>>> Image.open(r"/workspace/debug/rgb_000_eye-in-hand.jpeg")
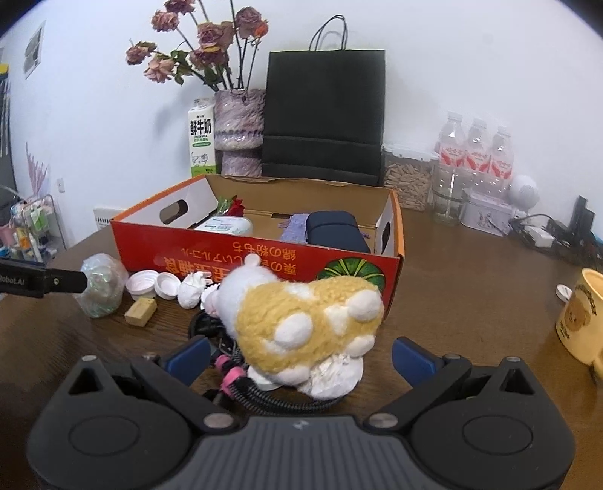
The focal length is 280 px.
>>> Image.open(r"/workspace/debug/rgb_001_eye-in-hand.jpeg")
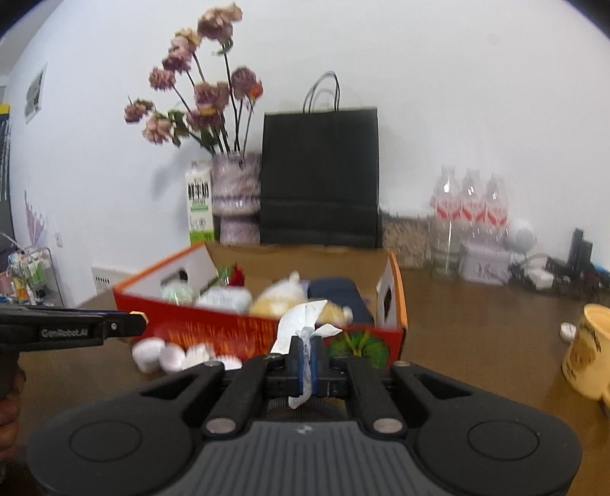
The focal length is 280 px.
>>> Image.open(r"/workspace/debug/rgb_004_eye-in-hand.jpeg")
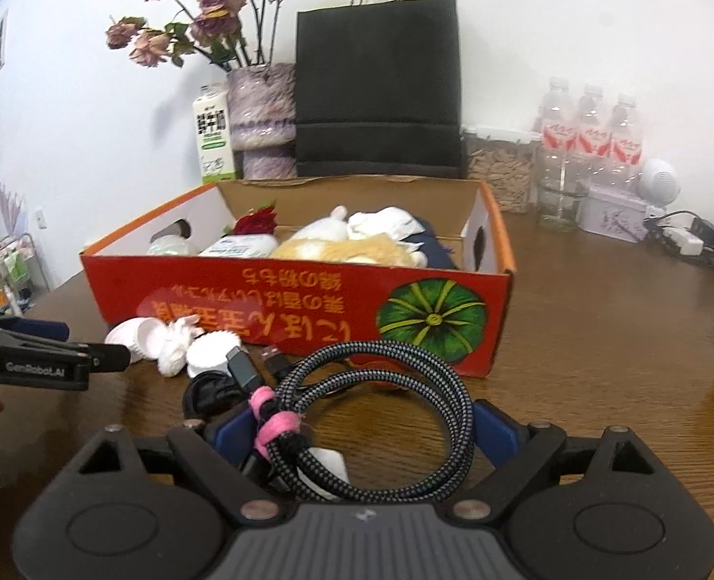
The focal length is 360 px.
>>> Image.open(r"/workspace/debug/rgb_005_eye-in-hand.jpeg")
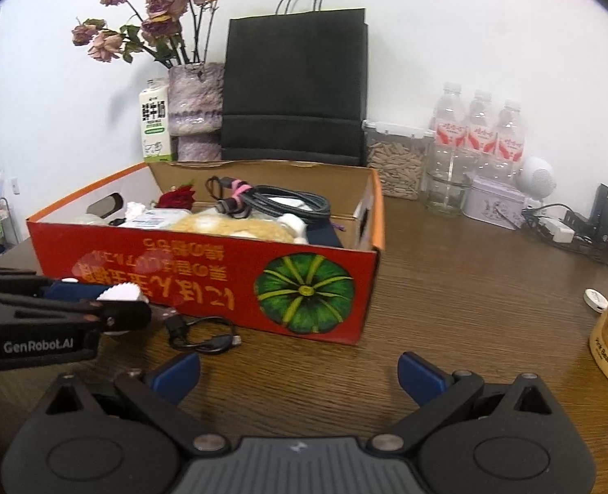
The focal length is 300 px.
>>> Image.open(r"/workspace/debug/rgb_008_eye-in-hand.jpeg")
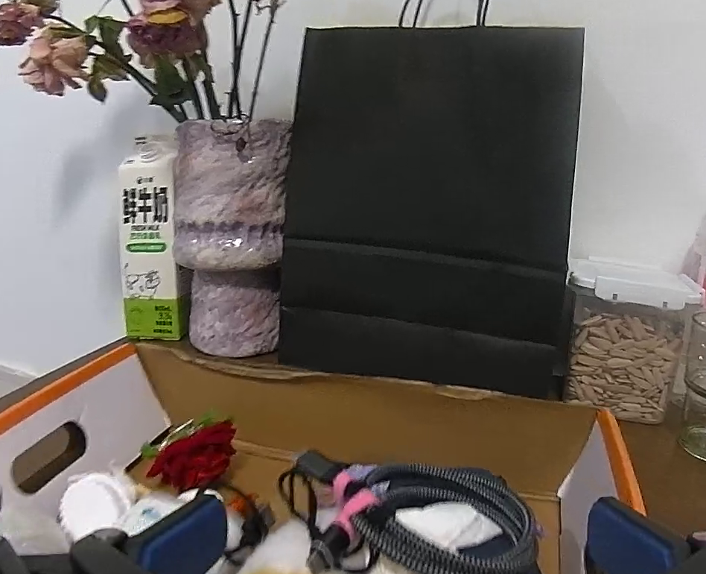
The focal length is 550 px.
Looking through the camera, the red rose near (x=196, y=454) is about 31.4 cm away.
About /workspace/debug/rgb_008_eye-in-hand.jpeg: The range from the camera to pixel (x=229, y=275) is 55.0 cm.
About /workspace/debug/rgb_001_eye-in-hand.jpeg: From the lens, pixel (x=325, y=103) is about 59.8 cm away.
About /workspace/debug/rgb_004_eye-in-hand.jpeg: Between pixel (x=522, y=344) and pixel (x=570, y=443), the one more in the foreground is pixel (x=570, y=443).
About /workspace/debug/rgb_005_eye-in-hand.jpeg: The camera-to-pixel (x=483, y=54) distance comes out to 42.8 cm.
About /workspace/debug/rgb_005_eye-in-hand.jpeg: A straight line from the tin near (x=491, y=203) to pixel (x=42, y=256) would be 61.4 cm long.
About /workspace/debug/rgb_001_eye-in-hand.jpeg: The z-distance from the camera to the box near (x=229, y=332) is 25.9 cm.
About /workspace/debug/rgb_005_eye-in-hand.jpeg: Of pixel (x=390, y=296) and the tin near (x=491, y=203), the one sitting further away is the tin near (x=491, y=203).
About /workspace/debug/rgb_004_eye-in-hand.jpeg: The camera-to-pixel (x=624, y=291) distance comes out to 29.2 cm.
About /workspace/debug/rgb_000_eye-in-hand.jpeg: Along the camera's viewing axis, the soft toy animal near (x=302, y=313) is 15.6 cm out.
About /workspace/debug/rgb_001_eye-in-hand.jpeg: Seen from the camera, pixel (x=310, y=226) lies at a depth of 60.0 cm.
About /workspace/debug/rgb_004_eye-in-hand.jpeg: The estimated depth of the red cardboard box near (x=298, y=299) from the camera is 20.4 cm.
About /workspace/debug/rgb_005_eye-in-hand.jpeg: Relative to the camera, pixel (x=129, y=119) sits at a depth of 69.8 cm.
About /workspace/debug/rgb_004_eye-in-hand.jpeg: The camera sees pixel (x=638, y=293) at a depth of 28.8 cm.
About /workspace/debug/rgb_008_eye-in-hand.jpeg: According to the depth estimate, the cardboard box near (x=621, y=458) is 23.9 cm from the camera.
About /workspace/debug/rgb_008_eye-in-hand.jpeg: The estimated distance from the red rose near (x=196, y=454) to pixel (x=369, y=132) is 30.1 cm.
